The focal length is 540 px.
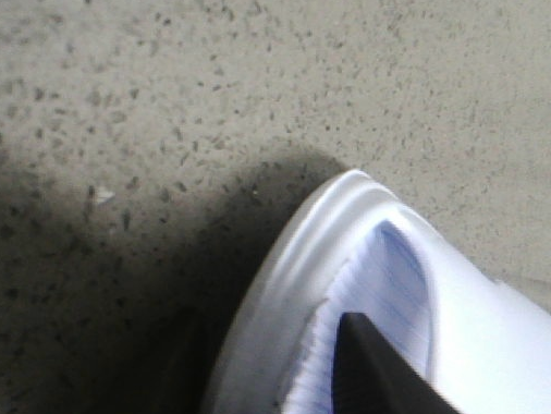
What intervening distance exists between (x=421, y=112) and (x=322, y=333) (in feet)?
0.379

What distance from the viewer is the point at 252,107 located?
5.21 inches

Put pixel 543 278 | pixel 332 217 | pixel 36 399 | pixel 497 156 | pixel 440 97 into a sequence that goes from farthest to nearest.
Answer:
pixel 543 278
pixel 497 156
pixel 440 97
pixel 332 217
pixel 36 399

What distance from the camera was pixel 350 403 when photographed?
10.2 cm

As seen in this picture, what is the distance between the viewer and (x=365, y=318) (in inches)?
4.36

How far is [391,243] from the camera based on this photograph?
132 millimetres

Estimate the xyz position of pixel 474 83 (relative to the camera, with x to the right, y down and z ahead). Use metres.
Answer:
(0.086, -0.054, 0.233)

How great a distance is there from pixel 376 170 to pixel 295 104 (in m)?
0.049

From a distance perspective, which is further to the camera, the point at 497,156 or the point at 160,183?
the point at 497,156

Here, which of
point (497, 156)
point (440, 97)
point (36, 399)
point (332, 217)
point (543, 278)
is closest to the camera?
point (36, 399)

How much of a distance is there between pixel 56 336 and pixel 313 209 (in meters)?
0.058

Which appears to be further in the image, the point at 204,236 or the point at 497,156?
the point at 497,156

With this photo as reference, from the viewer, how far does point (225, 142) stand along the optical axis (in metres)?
0.127

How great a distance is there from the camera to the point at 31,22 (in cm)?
9.0

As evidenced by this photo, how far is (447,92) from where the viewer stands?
21.4cm

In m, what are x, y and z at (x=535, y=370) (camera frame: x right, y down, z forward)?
(0.069, 0.044, 0.146)

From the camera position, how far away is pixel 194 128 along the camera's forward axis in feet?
0.391

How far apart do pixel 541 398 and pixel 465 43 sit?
0.140 metres

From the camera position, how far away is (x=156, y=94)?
11.0cm

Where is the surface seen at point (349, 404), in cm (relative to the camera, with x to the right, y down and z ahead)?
(1.4, 3.8, 10.3)

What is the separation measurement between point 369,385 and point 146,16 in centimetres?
8.0

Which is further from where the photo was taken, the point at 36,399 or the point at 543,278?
the point at 543,278

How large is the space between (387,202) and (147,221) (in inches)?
2.26
